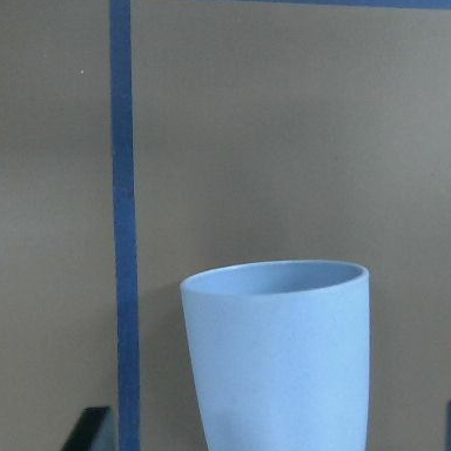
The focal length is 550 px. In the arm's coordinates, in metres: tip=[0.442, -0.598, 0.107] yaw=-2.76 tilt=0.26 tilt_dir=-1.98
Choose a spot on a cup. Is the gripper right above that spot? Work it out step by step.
Cup: at (278, 329)
Going straight down, the gripper lands at: (244, 379)
Gap right in the picture: about 0.011 m
Gap up in the picture: about 0.020 m
Picture right, in the arm's axes = (cos(yaw), sin(yaw)) = (cos(-2.76), sin(-2.76)) = (-0.928, -0.372)
Picture up, in the arm's axes = (-sin(yaw), cos(yaw)) = (0.372, -0.928)
Move = gap right * picture right + gap up * picture up = 0.011 * (-0.928, -0.372) + 0.020 * (0.372, -0.928) = (-0.003, -0.023) m
New position = tip + move = (0.442, -0.598) + (-0.003, -0.023) = (0.439, -0.621) m
Distance to move = sqrt((-0.003)^2 + (-0.023)^2) = 0.023 m
Lined up (within 0.02 m)? 0.023 >= 0.02, so no
